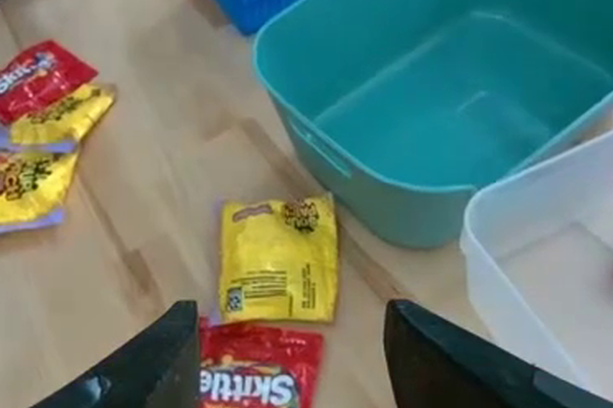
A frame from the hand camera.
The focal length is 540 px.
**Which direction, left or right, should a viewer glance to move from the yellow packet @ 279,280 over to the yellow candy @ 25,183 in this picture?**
left

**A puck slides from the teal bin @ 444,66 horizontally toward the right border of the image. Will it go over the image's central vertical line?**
no

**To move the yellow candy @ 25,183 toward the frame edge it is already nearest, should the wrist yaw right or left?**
right

